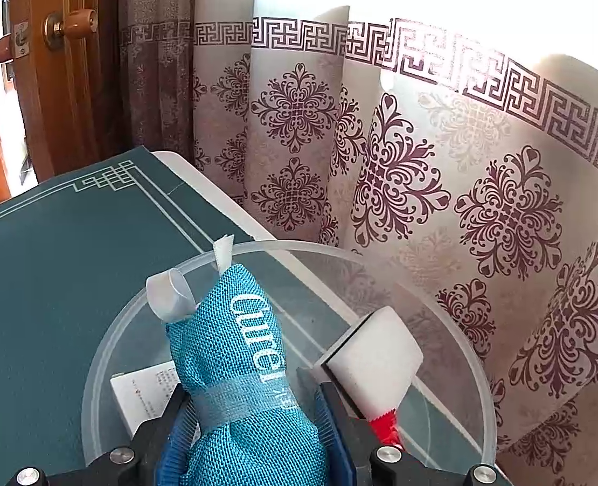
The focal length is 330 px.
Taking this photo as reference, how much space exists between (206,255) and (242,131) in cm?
51.5

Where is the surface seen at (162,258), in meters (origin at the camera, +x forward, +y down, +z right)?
(0.259, 0.010, -0.112)

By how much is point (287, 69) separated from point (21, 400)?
1.599 ft

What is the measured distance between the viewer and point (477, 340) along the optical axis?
1.135 feet

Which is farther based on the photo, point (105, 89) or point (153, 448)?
point (105, 89)

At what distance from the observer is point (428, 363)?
0.202 metres

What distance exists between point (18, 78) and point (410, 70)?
1.620 feet

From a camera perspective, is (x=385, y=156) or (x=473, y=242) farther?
(x=473, y=242)

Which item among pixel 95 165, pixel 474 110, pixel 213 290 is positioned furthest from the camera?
pixel 95 165

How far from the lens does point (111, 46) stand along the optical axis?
639 mm

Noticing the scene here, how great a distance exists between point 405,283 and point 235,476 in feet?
0.609

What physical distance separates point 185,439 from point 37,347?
17.2 centimetres

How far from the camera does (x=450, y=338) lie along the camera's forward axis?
19.7 centimetres

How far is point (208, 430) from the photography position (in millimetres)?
83

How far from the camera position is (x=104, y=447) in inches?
4.27

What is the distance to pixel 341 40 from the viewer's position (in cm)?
41.5

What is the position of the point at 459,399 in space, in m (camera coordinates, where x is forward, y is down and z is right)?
(0.177, 0.093, 0.106)

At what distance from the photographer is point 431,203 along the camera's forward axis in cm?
27.8

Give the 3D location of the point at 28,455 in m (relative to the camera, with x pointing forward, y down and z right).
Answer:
(0.113, 0.115, -0.154)

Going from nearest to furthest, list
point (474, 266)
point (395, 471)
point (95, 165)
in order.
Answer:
point (395, 471) → point (474, 266) → point (95, 165)

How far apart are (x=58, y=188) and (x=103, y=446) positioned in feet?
1.134

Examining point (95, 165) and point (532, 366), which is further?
point (95, 165)

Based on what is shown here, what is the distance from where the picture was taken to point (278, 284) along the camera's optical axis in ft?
0.781
